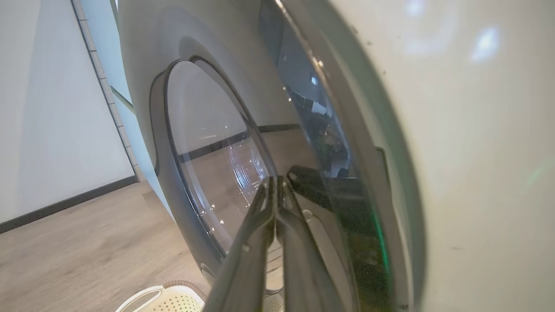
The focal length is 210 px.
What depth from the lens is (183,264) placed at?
0.704m

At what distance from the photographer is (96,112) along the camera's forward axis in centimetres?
87.0

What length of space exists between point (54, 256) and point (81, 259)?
11.2cm

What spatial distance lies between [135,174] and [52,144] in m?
0.352

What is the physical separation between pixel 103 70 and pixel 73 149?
374 mm

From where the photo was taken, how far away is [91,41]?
0.768 m

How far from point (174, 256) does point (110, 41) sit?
2.226 feet

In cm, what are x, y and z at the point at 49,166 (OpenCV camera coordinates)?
(-94.7, 4.3, 84.9)

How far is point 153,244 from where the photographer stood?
2.531 feet

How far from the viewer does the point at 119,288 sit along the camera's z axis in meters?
0.629

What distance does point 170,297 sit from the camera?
0.482 meters

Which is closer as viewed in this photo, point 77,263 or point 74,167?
point 77,263

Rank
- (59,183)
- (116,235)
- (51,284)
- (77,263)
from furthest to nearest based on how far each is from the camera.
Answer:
(59,183) → (116,235) → (77,263) → (51,284)

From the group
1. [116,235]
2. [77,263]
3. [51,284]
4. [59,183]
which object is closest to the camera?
[51,284]

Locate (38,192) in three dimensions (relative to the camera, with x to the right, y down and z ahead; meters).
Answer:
(-1.017, 0.157, 0.861)

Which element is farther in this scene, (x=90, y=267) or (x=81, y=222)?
(x=81, y=222)

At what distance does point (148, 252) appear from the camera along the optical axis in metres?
0.742

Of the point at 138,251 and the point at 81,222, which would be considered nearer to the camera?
the point at 138,251

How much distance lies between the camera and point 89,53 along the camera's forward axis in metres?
0.782

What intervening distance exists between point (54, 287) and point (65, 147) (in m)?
0.540

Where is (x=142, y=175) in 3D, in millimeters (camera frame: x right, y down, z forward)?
(-699, 103, 1110)

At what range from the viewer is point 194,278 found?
0.661 meters

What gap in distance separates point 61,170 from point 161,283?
0.708 m
